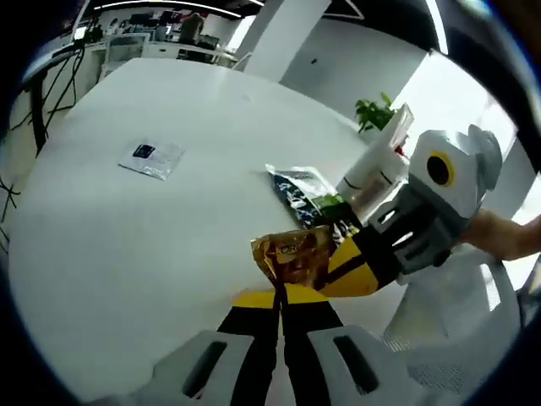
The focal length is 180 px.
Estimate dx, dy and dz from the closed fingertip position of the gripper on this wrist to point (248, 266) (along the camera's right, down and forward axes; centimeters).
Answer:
(-1.8, 0.1, 1.3)

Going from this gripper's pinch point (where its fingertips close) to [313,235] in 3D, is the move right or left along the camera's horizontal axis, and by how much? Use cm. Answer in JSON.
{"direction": "right", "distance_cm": 2.9}

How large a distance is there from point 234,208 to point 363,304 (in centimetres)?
17.5

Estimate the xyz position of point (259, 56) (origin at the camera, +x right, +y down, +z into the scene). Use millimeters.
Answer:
(-217, -2201, 2008)

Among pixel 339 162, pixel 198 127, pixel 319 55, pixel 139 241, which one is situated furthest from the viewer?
pixel 319 55

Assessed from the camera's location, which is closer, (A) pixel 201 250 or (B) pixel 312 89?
(A) pixel 201 250

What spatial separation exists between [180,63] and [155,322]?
3.079ft

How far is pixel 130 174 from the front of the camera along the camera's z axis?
0.438 feet

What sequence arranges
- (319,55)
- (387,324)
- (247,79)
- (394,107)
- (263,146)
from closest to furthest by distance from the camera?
(387,324), (263,146), (247,79), (394,107), (319,55)

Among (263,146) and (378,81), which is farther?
(378,81)

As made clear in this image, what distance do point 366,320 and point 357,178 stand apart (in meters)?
0.199

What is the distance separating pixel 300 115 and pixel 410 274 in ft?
1.955

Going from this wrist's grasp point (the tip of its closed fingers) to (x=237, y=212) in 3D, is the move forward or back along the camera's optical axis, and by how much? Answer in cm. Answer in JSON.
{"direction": "forward", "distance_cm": 4.5}

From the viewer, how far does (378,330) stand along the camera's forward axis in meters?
0.140

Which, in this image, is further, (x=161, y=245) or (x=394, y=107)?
(x=394, y=107)

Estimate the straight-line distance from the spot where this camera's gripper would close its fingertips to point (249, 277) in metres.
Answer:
0.020

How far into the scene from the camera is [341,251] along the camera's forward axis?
0.457ft

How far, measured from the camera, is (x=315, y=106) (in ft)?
3.179

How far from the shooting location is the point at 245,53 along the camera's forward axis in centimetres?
201.2

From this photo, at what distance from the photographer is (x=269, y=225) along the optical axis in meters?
0.178

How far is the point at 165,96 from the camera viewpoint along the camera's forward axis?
0.270m

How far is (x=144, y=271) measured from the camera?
0.307 feet

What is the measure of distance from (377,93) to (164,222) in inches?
114.92

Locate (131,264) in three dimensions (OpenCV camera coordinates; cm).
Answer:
(-10.1, 4.3, 9.1)

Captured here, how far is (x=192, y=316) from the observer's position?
0.301 feet

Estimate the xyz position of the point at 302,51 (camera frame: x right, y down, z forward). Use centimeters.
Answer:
(55.1, -301.7, 256.7)

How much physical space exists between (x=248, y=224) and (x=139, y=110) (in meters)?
0.266
